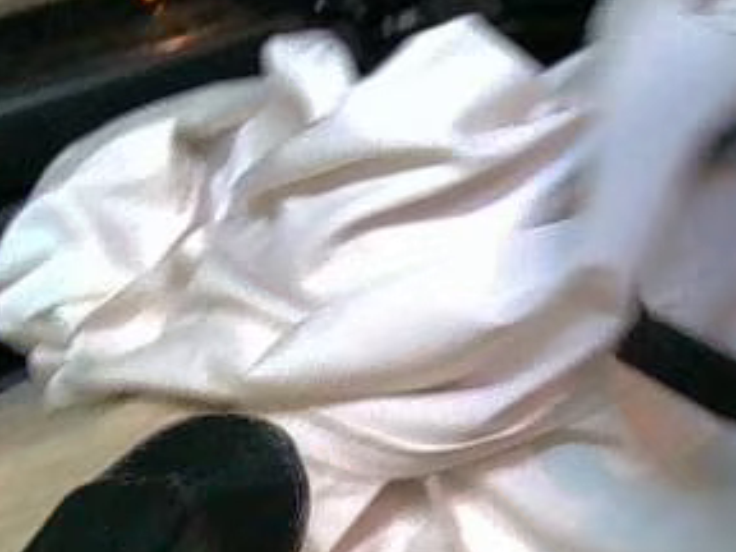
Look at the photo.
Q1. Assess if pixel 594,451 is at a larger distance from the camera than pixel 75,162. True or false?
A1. False.

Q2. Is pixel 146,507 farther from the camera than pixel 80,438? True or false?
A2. False.

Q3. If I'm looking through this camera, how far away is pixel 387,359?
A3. 0.220 m.

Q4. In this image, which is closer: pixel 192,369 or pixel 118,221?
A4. Pixel 192,369.

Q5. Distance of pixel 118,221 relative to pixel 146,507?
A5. 0.221 m.

